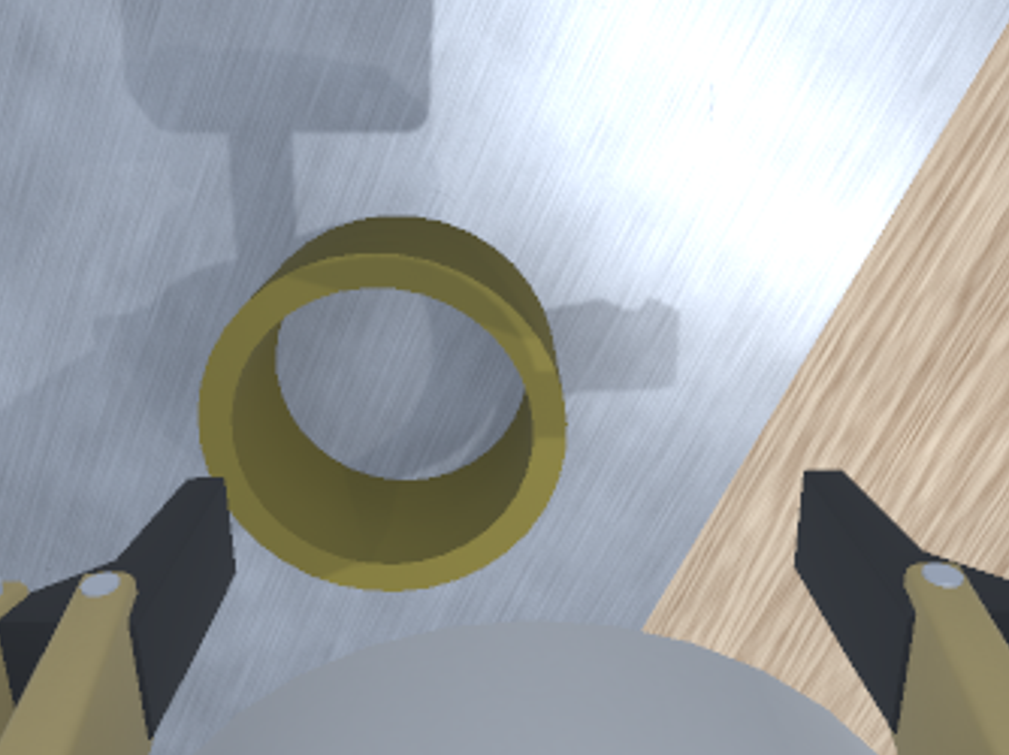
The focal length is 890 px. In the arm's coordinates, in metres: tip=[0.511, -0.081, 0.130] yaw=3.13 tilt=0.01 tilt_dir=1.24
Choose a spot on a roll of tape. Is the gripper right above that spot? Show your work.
Roll of tape: at (357, 505)
Where the gripper would land: (505, 311)
Error right in the image ≈ -0.044 m
Error up in the image ≈ -0.053 m
Image right, in the arm's axes = (cos(yaw), sin(yaw)) = (cos(3.13), sin(3.13)) = (-1.000, 0.012)
Image up, in the arm's axes = (-sin(yaw), cos(yaw)) = (-0.012, -1.000)
Move = error right * image right + error up * image up = -0.044 * (-1.000, 0.012) + (-0.053) * (-0.012, -1.000) = (0.045, 0.052) m
Goal = tip + move = (0.511, -0.081) + (0.045, 0.052) = (0.556, -0.029) m
Distance to move = sqrt(0.045^2 + 0.052^2) = 0.069 m
Lined up (within 0.02 m)? 0.069 >= 0.02, so no
